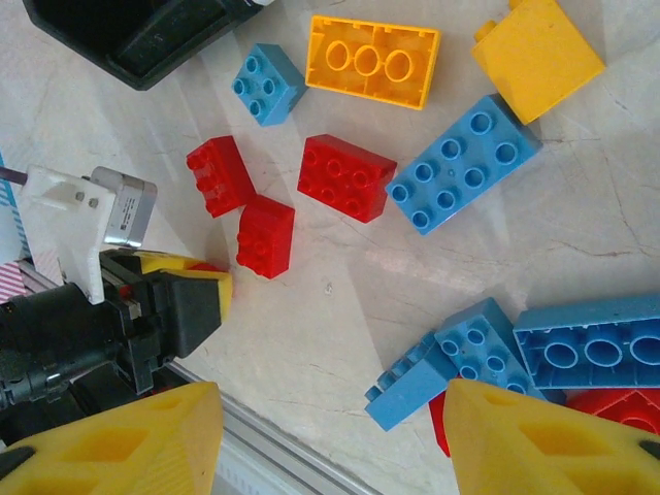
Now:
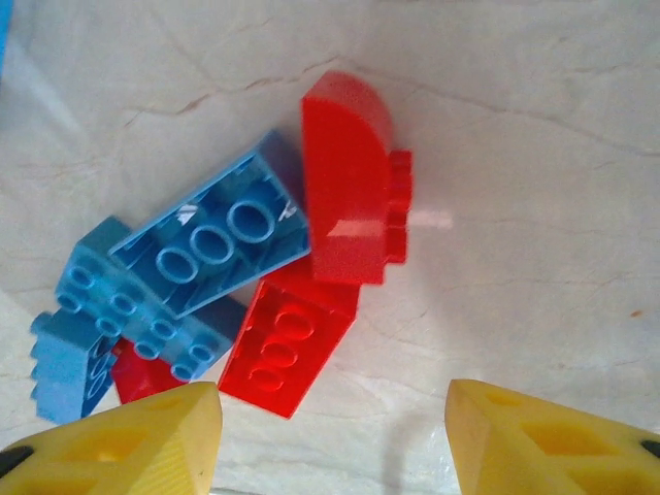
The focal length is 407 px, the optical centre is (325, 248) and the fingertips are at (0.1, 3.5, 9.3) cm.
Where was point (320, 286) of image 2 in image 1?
out of view
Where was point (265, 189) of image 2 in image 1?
out of view
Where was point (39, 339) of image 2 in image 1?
[416, 364]
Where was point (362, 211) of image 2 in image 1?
out of view
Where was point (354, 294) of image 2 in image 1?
out of view
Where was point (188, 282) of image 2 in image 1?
[562, 368]
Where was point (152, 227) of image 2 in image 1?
[563, 327]
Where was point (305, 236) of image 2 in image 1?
out of view
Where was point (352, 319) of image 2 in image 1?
out of view
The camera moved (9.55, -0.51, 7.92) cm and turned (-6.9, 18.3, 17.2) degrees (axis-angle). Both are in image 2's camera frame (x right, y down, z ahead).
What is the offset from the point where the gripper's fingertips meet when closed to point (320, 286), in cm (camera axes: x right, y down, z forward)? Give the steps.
Match in image 1: out of view, so can't triangulate
Depth by eye ≈ 12.5 cm
Right of the camera = (x − centre x) × depth / focal length = (320 − 325) × 12.5 / 407 = -0.2 cm
Down from the camera = (y − centre y) × depth / focal length = (286 − 248) × 12.5 / 407 = 1.2 cm
From the fingertips = (right, down, depth) − fingertips = (-0.2, 1.2, 12.5) − (0.1, 3.5, 9.3) = (-0.3, -2.3, 3.2) cm
Would closing now pinch that exact spot? no
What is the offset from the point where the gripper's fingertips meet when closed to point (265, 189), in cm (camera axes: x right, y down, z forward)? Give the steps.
Match in image 1: out of view, so can't triangulate
Depth by eye ≈ 10.8 cm
Right of the camera = (x − centre x) × depth / focal length = (265 − 325) × 10.8 / 407 = -1.6 cm
Down from the camera = (y − centre y) × depth / focal length = (189 − 248) × 10.8 / 407 = -1.6 cm
From the fingertips = (right, down, depth) − fingertips = (-1.6, -1.6, 10.8) − (0.1, 3.5, 9.3) = (-1.7, -5.1, 1.5) cm
Would closing now pinch that exact spot? no
